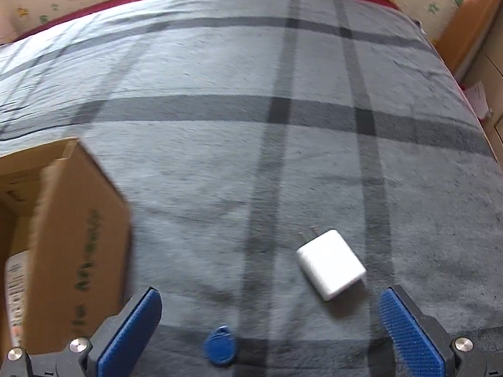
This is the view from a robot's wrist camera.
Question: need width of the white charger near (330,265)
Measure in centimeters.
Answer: 4.4

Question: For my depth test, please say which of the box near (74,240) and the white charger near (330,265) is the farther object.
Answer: white charger

